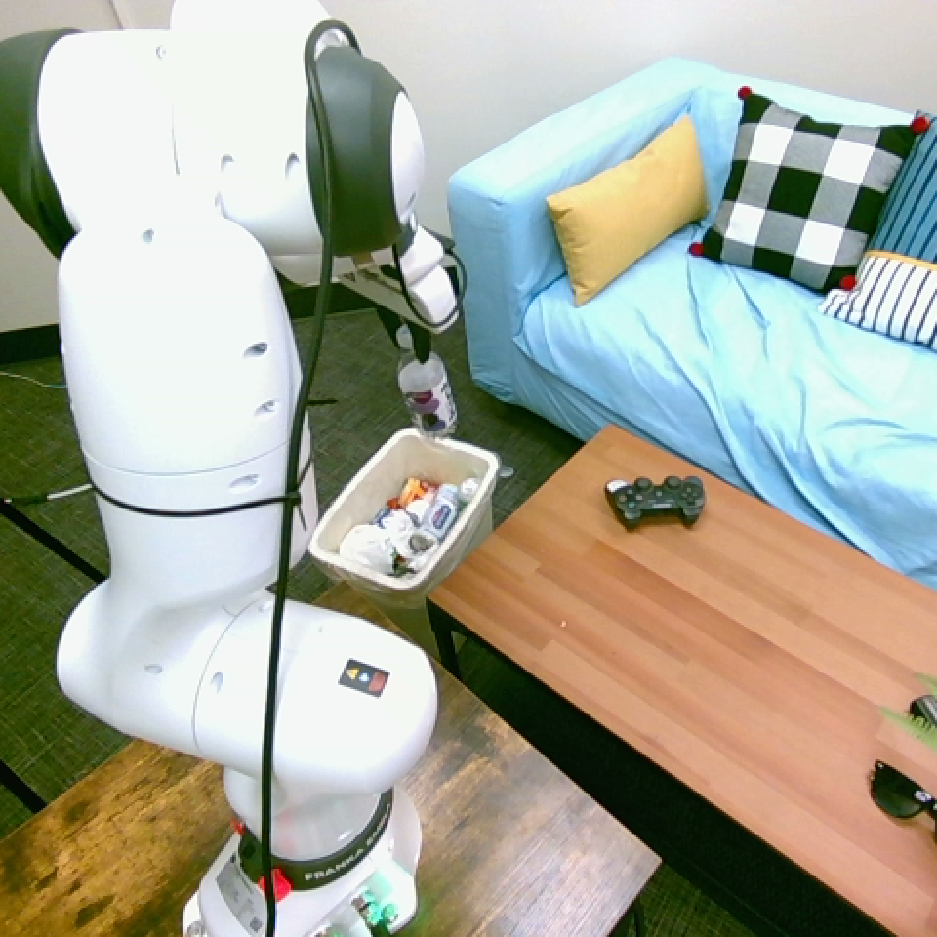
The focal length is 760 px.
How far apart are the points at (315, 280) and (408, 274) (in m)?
0.12
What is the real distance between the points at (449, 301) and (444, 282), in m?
0.03
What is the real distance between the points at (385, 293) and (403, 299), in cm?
3.6
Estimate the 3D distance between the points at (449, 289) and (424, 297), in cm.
3.8
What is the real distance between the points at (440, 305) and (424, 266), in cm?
5.3
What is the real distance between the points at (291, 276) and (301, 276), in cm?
1.0
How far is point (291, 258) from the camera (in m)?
0.75
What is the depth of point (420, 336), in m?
1.01
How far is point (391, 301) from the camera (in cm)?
95.8
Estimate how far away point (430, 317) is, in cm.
90.9
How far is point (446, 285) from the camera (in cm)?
90.4
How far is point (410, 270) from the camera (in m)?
0.87
